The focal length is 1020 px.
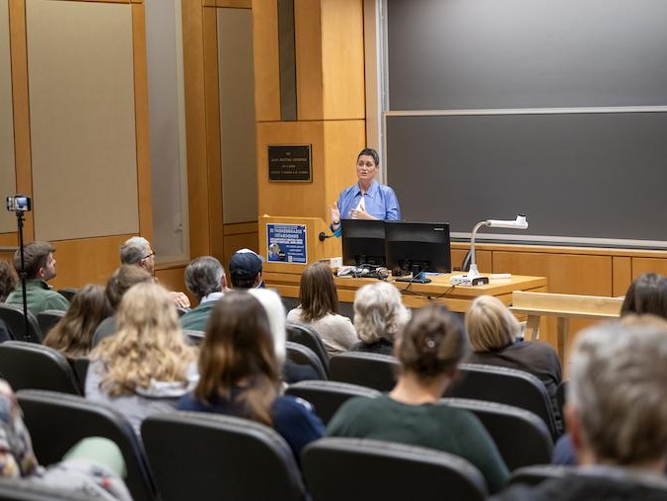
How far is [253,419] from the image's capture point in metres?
2.75

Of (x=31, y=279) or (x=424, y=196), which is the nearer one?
(x=31, y=279)

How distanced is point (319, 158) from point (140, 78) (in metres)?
1.86

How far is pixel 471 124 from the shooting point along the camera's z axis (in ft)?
28.0

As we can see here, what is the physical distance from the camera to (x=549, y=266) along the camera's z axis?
8.00 m

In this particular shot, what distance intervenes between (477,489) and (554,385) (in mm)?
1835

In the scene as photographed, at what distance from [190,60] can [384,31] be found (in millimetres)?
2238

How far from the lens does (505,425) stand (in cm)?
278

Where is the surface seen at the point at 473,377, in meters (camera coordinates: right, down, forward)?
(0.48, 0.44, 3.51)

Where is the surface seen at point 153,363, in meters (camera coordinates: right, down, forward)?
(-0.56, 0.35, 3.17)

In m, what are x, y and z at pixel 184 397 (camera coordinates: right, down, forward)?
(-0.43, 0.42, 2.91)

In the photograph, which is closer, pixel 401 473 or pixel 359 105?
pixel 401 473

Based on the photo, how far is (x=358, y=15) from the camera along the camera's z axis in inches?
350

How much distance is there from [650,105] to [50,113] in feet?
15.8

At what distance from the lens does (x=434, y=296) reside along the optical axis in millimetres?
6919

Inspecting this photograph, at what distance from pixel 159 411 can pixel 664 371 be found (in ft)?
6.19

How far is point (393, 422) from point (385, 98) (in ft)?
22.1

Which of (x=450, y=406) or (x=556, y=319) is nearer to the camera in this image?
(x=450, y=406)

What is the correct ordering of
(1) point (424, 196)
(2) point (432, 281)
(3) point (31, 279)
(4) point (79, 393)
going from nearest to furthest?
(4) point (79, 393), (3) point (31, 279), (2) point (432, 281), (1) point (424, 196)

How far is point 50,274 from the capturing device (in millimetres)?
5751

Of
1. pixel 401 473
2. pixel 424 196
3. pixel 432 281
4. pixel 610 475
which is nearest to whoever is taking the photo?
pixel 610 475

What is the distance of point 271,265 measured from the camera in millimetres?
8612

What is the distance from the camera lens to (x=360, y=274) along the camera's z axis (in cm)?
731
